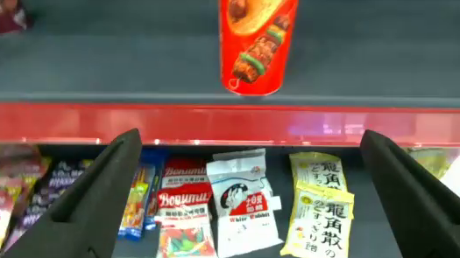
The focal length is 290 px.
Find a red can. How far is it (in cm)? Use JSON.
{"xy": [257, 12], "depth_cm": 22.6}
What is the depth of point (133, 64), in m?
0.333
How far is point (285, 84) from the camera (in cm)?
30.0
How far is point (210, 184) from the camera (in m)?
0.673
